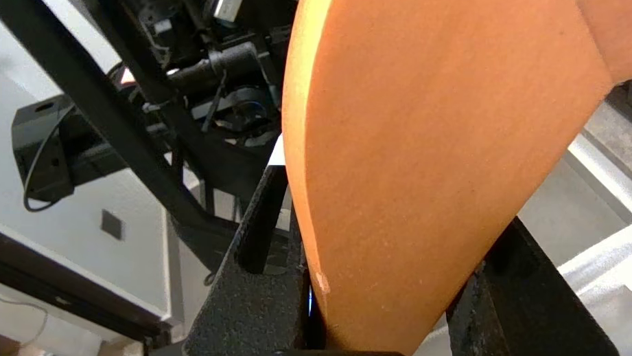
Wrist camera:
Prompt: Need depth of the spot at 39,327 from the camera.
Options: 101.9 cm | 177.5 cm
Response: 177.5 cm

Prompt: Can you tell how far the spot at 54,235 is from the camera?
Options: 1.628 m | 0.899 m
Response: 1.628 m

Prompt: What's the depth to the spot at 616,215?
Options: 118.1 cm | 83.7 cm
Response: 118.1 cm

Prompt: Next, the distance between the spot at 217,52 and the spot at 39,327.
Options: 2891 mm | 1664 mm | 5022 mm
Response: 1664 mm

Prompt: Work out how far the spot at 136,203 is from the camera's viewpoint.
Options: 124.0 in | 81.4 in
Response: 81.4 in

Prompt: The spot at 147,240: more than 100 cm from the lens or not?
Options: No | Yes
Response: Yes

